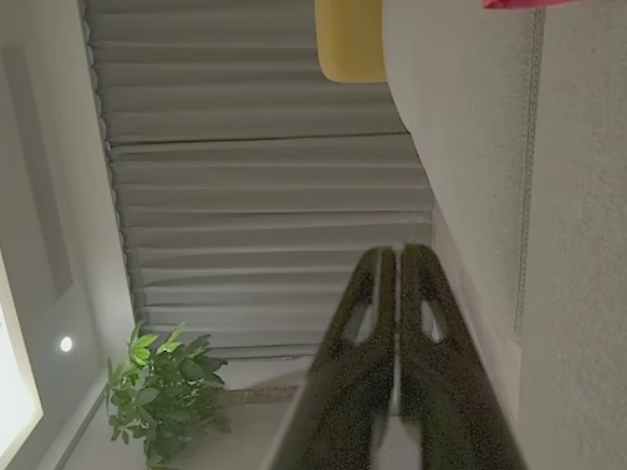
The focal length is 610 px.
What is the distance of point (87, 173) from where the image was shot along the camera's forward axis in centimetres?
391.3

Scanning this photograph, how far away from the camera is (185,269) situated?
13.940 feet

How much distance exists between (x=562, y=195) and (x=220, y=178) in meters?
3.75

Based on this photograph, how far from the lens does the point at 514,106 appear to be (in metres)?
0.56

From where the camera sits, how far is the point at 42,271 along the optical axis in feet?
12.26

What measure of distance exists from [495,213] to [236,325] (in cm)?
388.0

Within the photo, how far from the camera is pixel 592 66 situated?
268 millimetres

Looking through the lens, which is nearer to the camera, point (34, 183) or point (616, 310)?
point (616, 310)

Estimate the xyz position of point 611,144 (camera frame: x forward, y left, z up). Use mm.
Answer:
(247, -127, 39)

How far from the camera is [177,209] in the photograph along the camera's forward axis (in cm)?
408.7

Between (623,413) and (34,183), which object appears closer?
(623,413)

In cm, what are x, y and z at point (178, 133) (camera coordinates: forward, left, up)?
(389.4, 82.3, 62.8)

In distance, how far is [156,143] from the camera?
3928 mm

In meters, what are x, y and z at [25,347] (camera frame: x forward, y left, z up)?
(3.450, 1.508, -0.592)

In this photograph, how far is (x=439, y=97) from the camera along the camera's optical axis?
849mm

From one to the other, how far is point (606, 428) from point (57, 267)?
13.153 ft

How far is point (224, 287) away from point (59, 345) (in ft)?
3.41

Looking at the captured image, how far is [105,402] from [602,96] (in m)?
4.35

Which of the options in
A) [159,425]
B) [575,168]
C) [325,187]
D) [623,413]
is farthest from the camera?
[325,187]

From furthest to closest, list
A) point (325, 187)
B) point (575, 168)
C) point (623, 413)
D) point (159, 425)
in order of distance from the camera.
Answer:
point (325, 187) → point (159, 425) → point (575, 168) → point (623, 413)

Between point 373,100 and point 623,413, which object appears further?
point 373,100

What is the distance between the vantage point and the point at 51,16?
3.57 m

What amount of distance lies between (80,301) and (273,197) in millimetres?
1406
